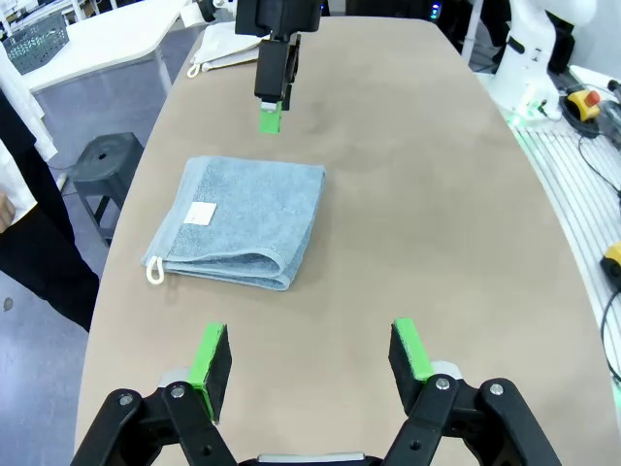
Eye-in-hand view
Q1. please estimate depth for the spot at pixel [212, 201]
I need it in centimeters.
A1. 43.0

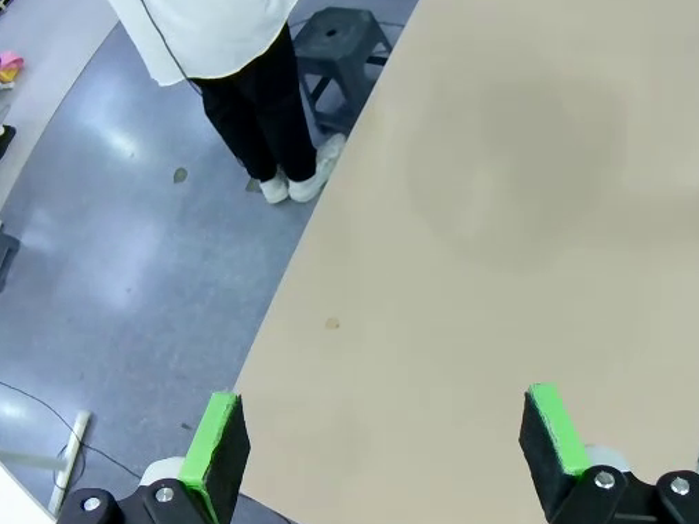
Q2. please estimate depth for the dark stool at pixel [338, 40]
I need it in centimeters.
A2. 161.2

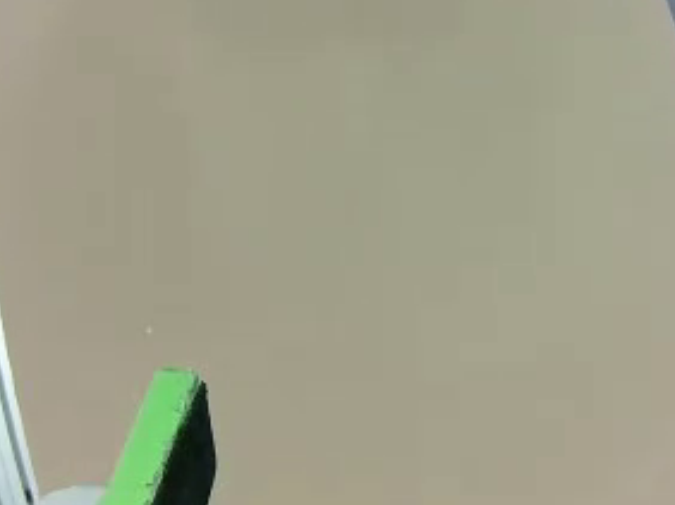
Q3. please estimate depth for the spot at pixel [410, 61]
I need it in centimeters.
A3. 67.3

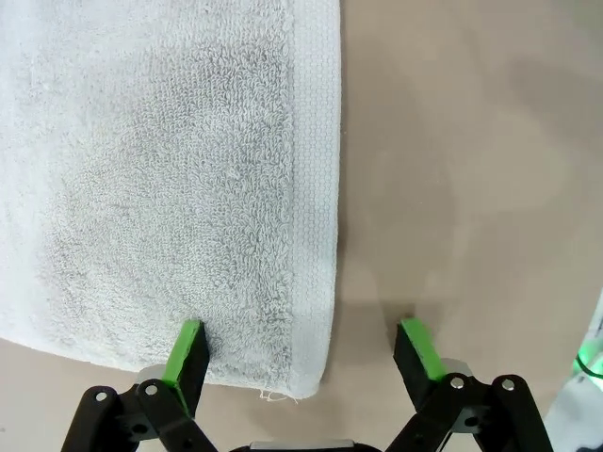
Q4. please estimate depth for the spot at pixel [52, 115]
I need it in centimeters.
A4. 11.6

